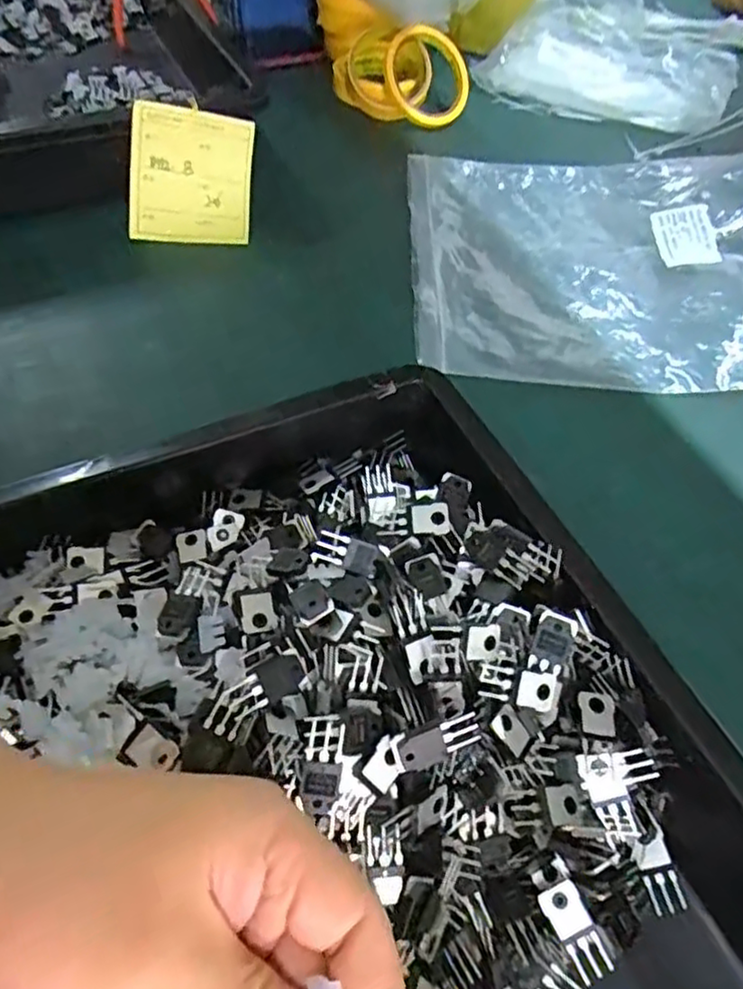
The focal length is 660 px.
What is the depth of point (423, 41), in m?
0.696
